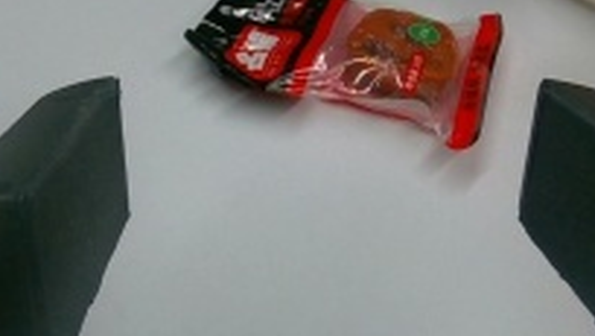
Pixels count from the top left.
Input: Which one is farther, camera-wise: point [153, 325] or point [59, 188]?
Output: point [153, 325]
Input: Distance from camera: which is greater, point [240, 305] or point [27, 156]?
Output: point [240, 305]
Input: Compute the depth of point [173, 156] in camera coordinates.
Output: 0.294 meters
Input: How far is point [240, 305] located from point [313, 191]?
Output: 0.065 meters
